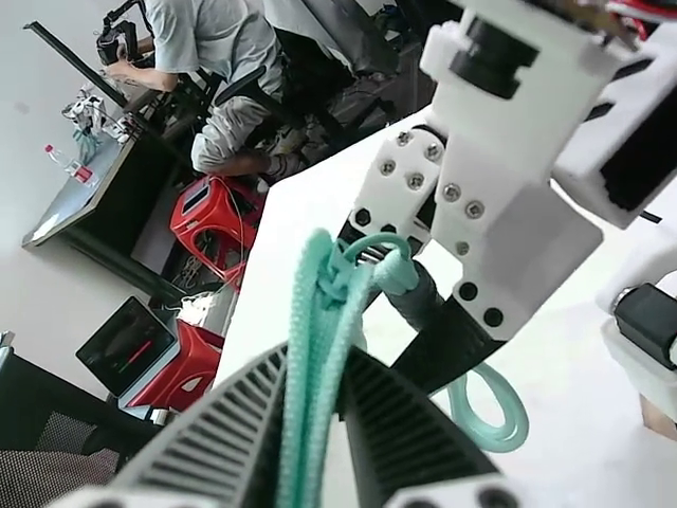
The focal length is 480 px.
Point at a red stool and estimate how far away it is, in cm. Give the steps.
Pixel: (217, 206)
Opposite edges: (202, 262), (228, 179)
Span in the image = √((228 − 202)² + (262 − 179)²) = 87 px
Actual span ≈ 40.1 cm
Depth = focal length × actual span / span in the image = 480 × 40.1 / 87 = 221.2 cm
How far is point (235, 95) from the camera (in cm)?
178.8
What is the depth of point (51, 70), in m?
2.692
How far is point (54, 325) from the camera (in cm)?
228.4
